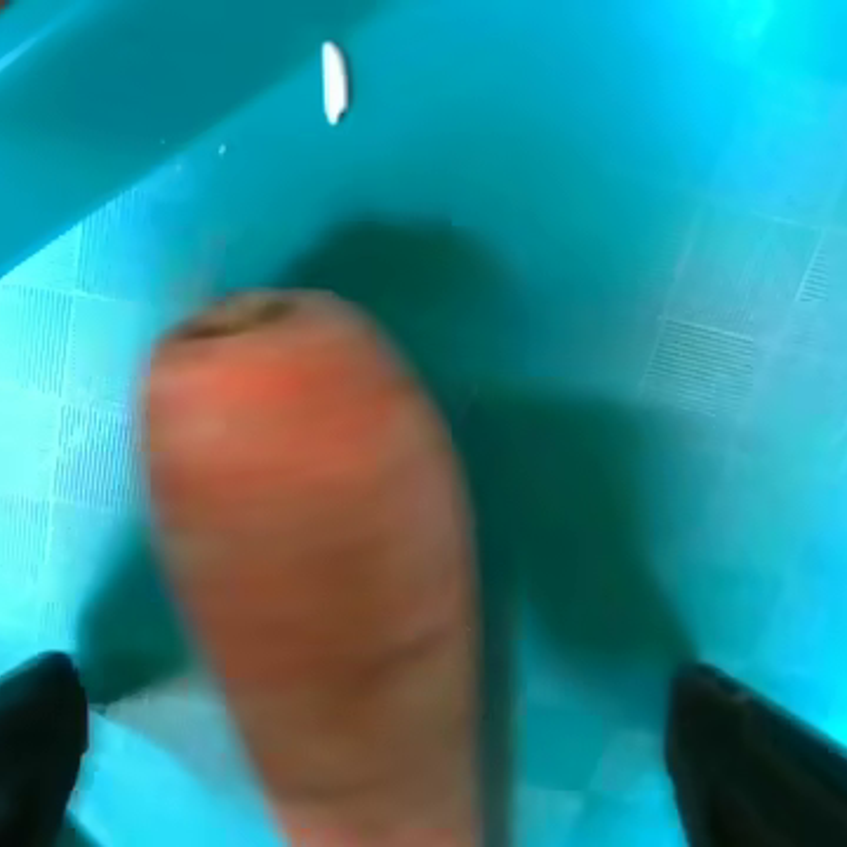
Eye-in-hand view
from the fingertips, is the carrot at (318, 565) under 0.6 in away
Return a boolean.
False
